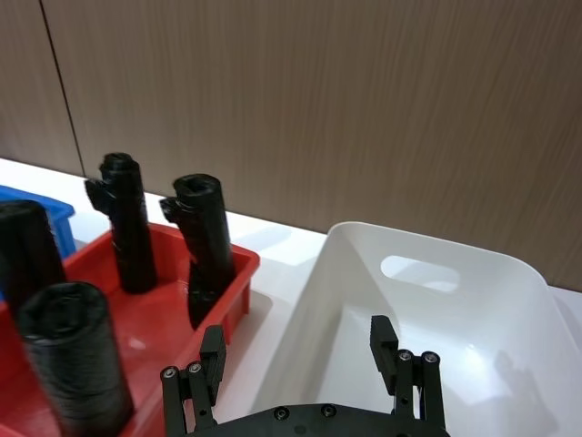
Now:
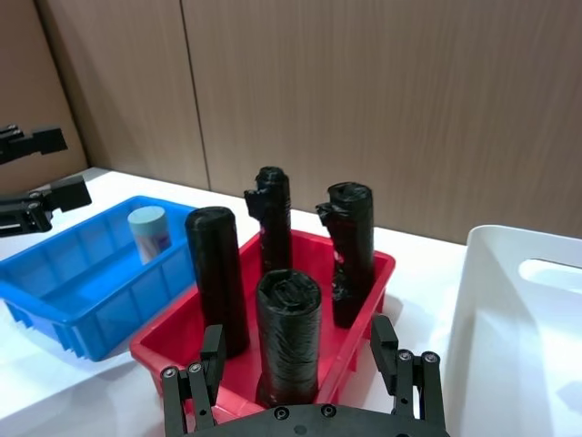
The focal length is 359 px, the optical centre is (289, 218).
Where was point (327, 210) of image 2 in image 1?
[171, 206]
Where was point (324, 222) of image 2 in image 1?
[170, 219]
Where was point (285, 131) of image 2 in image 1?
[162, 114]
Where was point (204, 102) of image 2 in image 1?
[68, 74]
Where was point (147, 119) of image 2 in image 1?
[0, 90]
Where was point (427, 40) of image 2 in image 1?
[303, 24]
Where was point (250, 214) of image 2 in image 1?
[95, 208]
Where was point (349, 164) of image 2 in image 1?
[232, 153]
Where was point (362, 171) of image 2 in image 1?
[245, 161]
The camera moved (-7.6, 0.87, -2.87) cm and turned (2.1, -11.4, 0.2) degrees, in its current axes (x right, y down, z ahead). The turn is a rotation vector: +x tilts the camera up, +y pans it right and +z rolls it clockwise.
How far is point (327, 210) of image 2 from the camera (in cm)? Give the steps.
Same point in image 1: (171, 206)
Lens distortion: small
Without the rotation = (171, 206) rotated by (-2.1, 11.4, -0.2) degrees = (246, 220)
Shift in x = 246 − 327 = -81 px
Pixels from centre = 246 − 289 = -43 px
Depth = (focal length × move right − pixels from centre × move ahead) ÷ shift = (359 × (-7.6) − (-43) × (-2.87)) ÷ (-81) = (-2728.4 − 123.41) ÷ (-81) = -2851.81 ÷ (-81) = 35.2 cm
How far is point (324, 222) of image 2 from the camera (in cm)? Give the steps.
Same point in image 1: (170, 219)
Lens distortion: small
Without the rotation = (170, 219) rotated by (-2.1, 11.4, -0.2) degrees = (245, 232)
Shift in x = 245 − 324 = -79 px
Pixels from centre = 245 − 289 = -44 px
Depth = (focal length × move right − pixels from centre × move ahead) ÷ shift = (359 × (-7.6) − (-44) × (-2.87)) ÷ (-79) = (-2728.4 − 126.28) ÷ (-79) = -2854.68 ÷ (-79) = 36.1 cm
